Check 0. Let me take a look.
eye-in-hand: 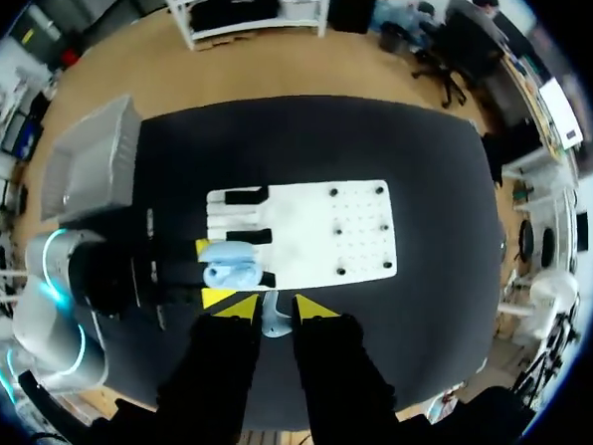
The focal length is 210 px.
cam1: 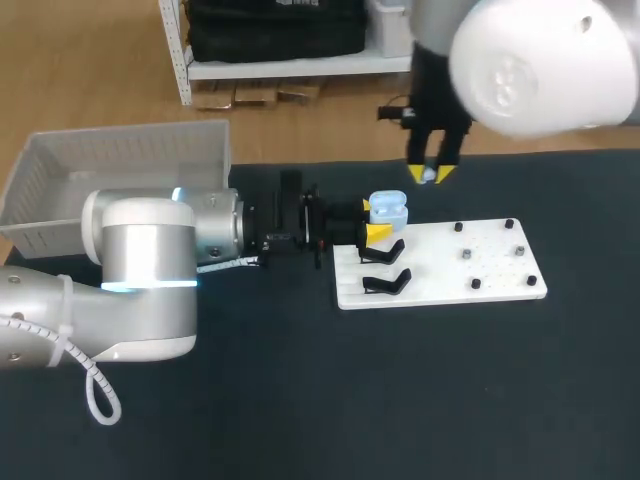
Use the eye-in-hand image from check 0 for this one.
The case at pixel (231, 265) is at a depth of 172mm.
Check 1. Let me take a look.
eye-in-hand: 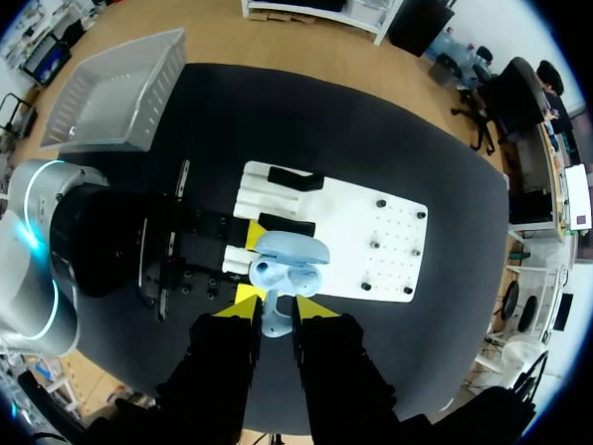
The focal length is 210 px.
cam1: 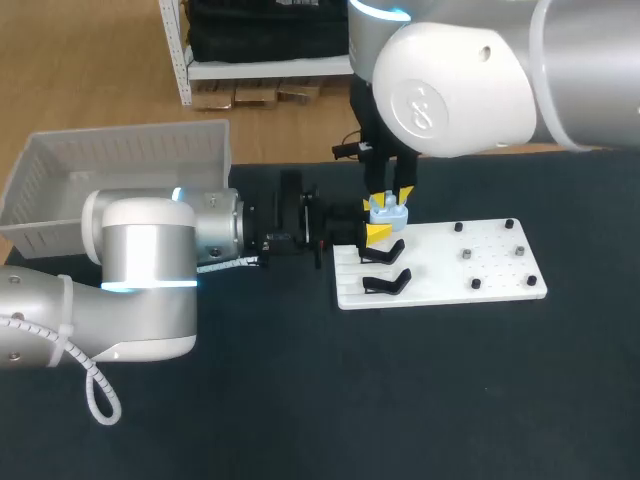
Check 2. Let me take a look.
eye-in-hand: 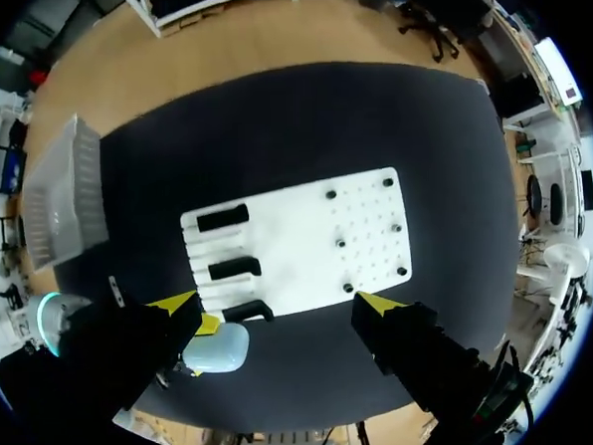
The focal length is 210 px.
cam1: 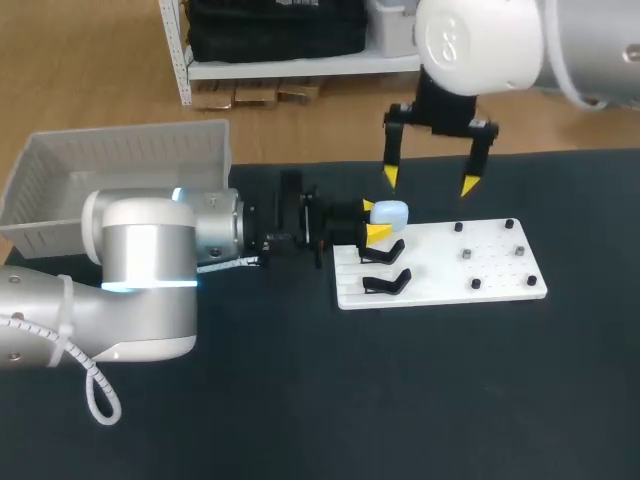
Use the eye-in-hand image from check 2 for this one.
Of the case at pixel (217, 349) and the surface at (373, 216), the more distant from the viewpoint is the surface at (373, 216).
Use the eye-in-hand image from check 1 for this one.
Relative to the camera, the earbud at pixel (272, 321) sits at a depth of 99mm.
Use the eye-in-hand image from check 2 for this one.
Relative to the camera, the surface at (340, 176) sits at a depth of 261mm.
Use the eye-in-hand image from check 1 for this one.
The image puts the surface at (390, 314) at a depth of 291mm.
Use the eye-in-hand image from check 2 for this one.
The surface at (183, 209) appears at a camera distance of 258mm.
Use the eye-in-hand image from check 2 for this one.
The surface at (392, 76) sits 257mm from the camera.
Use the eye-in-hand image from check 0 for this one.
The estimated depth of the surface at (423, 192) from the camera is 340mm.
